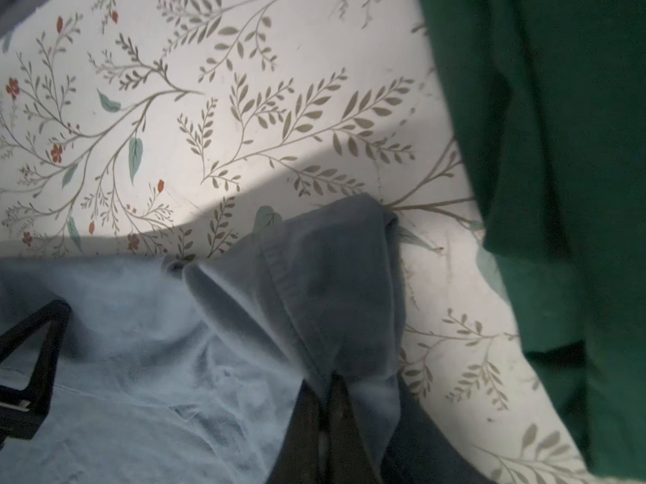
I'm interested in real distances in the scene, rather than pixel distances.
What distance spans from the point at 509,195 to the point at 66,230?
32.5 cm

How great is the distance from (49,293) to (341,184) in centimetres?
26.5

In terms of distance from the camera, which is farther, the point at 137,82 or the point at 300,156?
the point at 137,82

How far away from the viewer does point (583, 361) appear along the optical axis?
11.2cm

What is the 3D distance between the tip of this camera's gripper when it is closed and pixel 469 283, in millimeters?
90

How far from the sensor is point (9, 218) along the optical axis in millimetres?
265

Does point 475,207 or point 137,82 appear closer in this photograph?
point 475,207

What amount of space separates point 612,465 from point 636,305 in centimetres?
5.4

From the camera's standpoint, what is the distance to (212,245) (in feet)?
0.618

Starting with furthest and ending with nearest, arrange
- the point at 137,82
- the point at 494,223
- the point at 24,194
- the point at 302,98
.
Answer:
the point at 24,194
the point at 137,82
the point at 302,98
the point at 494,223

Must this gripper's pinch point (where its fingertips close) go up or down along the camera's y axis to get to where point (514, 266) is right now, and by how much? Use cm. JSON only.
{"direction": "up", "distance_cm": 3.8}

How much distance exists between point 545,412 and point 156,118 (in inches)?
11.15

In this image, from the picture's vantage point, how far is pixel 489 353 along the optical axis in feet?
0.454

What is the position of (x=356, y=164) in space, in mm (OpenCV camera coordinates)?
(18, -40, 150)

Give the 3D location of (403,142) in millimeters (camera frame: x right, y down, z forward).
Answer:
(42, -49, 140)

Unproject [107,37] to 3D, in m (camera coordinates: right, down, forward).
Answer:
(-0.158, -0.141, 0.199)

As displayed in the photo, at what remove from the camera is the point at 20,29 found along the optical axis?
229 millimetres

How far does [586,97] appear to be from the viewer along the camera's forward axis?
0.268ft

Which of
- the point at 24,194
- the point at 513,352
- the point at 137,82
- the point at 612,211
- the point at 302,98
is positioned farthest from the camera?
the point at 24,194

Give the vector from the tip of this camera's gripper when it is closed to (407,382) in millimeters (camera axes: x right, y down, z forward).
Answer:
(48, 26, 59)

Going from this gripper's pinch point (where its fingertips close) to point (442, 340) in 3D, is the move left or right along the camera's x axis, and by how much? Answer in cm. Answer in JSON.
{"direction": "right", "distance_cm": 6.4}

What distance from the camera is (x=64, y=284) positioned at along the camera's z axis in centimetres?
22.3

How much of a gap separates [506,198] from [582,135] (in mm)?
29

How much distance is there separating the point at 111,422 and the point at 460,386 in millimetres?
283

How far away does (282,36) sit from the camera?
0.155 metres

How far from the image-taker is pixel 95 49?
0.668 ft
